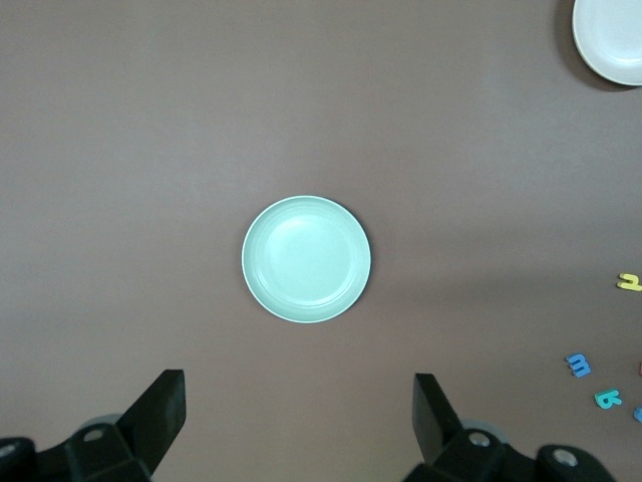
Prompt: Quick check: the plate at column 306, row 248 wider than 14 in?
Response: no

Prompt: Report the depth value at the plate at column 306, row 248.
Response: 61.8 cm

